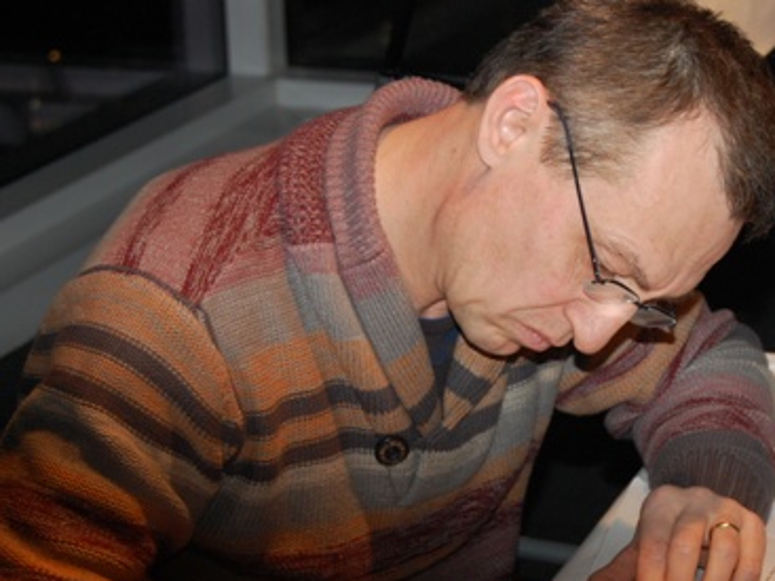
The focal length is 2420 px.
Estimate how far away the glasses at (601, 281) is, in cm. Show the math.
Edges: (550, 106), (674, 330)
Actual size ≈ 15.4 cm
Size in the image = sqrt((674 - 550)^2 + (330 - 106)^2) = 256 px
Distance from the camera = focal length * actual size / size in the image = 2420 * 15.4 / 256 = 145.6 cm
